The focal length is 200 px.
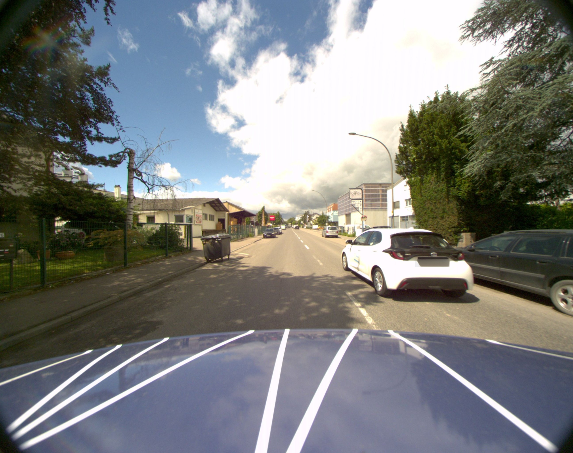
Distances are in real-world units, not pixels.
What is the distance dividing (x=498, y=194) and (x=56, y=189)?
18.9m

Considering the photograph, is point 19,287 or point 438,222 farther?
point 438,222

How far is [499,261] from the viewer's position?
179 inches

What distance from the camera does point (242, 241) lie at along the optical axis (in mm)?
22187

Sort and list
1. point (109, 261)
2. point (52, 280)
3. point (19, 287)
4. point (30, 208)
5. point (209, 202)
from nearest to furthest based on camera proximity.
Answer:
1. point (19, 287)
2. point (52, 280)
3. point (109, 261)
4. point (30, 208)
5. point (209, 202)

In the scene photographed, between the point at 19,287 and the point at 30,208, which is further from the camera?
the point at 30,208

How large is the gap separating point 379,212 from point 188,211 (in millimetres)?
43992

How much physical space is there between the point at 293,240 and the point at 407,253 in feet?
65.4

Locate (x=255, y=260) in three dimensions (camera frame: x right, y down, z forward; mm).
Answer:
(-1643, 1634, 10218)

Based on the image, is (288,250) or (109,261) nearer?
(109,261)

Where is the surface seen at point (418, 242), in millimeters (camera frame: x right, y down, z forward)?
(2340, 241, 3600)

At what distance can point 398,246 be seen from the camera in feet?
13.7

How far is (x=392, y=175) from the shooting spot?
1646cm

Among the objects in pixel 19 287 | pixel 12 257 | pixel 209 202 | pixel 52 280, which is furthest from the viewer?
pixel 209 202

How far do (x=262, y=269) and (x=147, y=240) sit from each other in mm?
8870

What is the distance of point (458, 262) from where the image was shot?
10.2 feet

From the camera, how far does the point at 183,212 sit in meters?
25.6

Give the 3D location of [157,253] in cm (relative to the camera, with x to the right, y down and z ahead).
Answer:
(-699, 132, 1081)

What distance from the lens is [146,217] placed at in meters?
25.7

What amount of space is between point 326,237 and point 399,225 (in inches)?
724

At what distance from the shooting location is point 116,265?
8199mm

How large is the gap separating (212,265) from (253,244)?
10297 mm

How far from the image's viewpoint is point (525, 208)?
31.9ft
